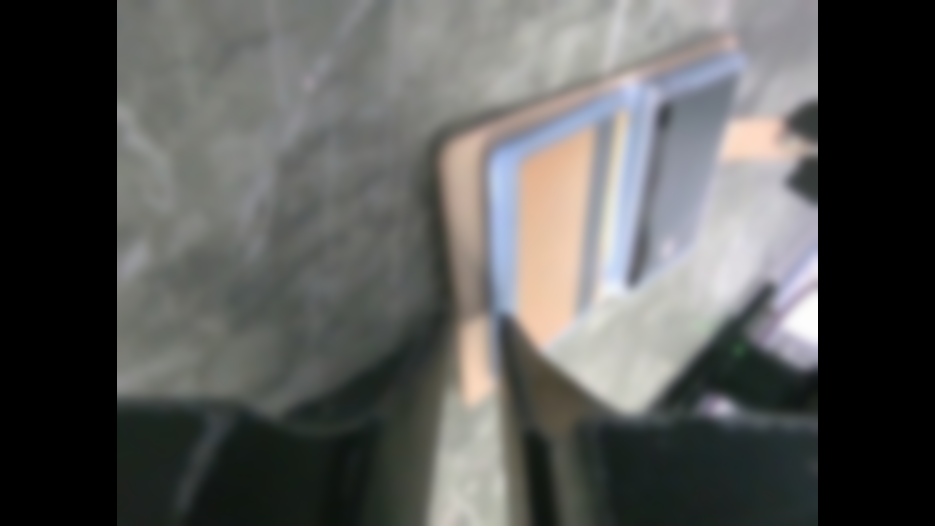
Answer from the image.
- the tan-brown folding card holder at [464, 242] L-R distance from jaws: left by 1 mm
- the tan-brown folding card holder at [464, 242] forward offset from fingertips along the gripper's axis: 9 mm
